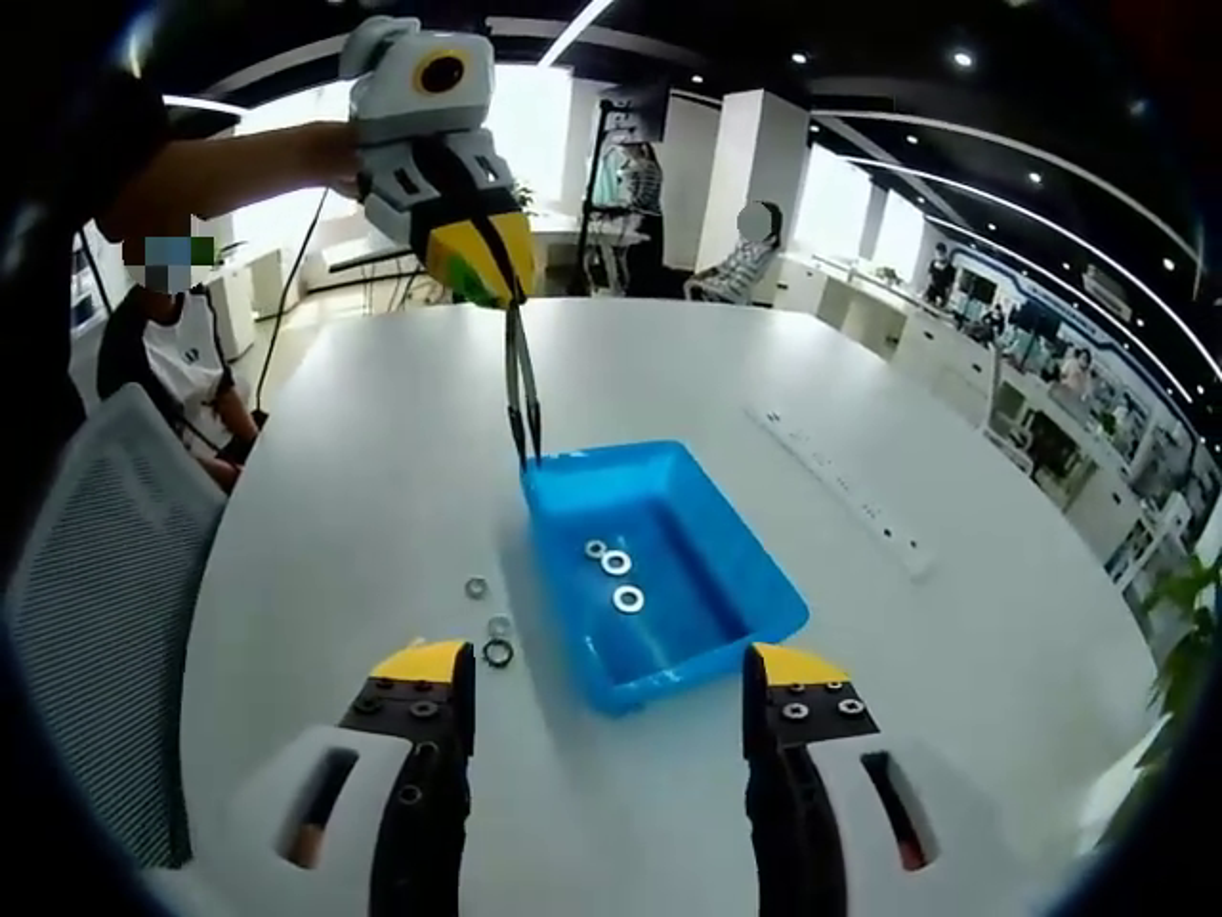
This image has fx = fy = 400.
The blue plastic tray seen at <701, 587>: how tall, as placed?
53 mm
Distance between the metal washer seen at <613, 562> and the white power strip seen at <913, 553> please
288 mm
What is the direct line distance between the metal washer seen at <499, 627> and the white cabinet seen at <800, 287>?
3401 mm
